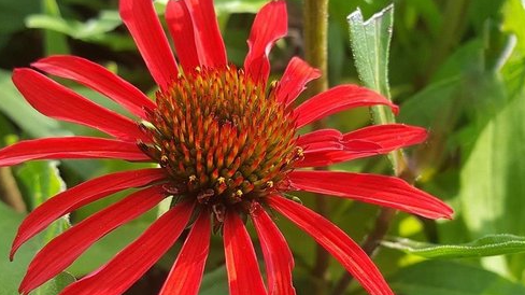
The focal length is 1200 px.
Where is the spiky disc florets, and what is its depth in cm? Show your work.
Pixel: (222, 138)
Opposite edges: (156, 101), (287, 172)
Size in the image = sqrt((287 - 156)**2 + (172 - 101)**2) = 149 px
Real size ~ 3.1 cm
Depth = focal length * real size / size in the image = 1200 * 3.1 / 149 = 25.0 cm
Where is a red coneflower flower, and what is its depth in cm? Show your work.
Pixel: (207, 177)
Opposite edges: (13, 80), (449, 215)
Size in the image = sqrt((449 - 13)**2 + (215 - 80)**2) = 456 px
Real size ~ 9.3 cm
Depth = focal length * real size / size in the image = 1200 * 9.3 / 456 = 24.5 cm
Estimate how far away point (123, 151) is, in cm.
24.7
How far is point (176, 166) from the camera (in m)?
0.242
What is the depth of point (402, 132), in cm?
24.9
